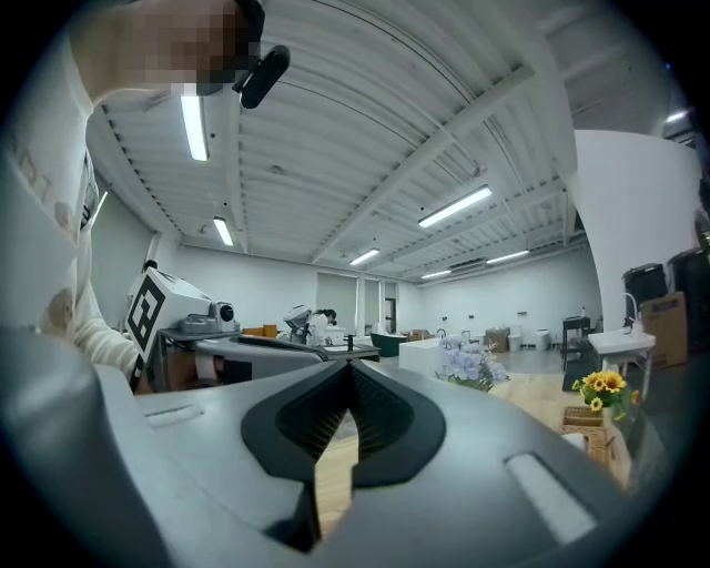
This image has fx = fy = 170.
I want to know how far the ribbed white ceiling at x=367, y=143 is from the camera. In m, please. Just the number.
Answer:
1.546
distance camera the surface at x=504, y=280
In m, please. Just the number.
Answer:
4.000
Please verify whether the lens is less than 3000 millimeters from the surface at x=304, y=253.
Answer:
no
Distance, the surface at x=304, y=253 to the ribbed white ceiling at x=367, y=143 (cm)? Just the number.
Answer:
364.8
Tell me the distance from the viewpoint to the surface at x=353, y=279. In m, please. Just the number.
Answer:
5.372
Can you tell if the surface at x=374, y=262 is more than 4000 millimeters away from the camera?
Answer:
yes
